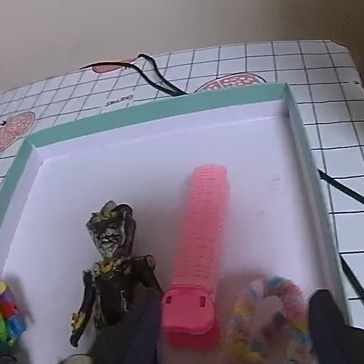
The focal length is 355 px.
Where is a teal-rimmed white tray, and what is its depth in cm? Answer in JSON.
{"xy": [162, 107], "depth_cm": 26.3}
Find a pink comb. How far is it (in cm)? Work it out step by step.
Pixel: (202, 246)
Opposite edges: (173, 254), (220, 258)
Span in pixels = sqrt((220 - 173)^2 + (258 - 254)^2) = 47 px
Real span: about 2.4 cm
Depth = focal length * real span / span in pixels = 355 * 2.4 / 47 = 18.1 cm
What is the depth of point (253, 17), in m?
0.411
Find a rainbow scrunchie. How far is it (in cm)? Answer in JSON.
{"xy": [271, 337], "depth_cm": 14.0}
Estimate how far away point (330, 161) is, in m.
0.240
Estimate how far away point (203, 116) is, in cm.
26.8
